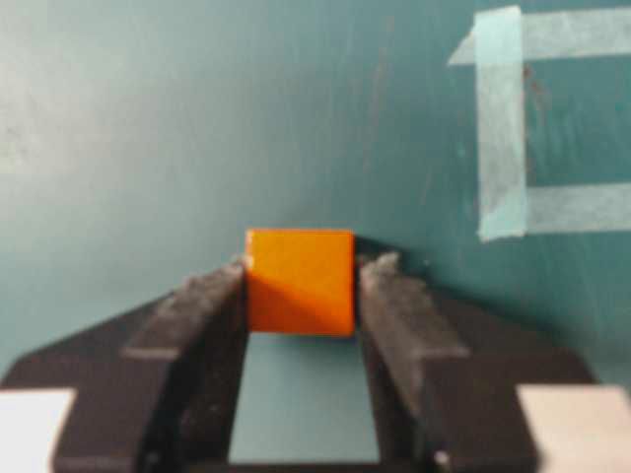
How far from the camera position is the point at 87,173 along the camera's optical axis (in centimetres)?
17.1

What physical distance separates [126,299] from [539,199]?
0.109 metres

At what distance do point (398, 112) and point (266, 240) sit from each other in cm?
4.8

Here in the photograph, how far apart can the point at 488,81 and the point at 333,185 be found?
46 millimetres

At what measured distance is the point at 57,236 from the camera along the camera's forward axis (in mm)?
172

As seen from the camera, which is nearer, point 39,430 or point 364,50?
point 39,430

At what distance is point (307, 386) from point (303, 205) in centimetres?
4.7

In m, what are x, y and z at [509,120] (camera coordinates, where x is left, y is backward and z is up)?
(-0.048, -0.157, 0.031)

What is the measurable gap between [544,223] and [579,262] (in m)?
0.013

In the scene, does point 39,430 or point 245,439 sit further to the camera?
point 245,439

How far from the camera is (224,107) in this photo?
16.6 centimetres

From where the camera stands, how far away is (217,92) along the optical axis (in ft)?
0.544

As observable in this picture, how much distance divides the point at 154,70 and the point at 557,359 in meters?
0.127

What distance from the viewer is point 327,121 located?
0.162 meters

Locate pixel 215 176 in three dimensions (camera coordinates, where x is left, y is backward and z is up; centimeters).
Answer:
(2.5, -16.6, 1.8)

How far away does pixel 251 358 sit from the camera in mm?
167

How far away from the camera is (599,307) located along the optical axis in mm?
156

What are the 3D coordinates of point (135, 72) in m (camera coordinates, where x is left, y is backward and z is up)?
(0.046, -0.169, 0.046)

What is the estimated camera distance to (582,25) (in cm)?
15.4

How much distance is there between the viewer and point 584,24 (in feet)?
0.506

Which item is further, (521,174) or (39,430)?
(521,174)
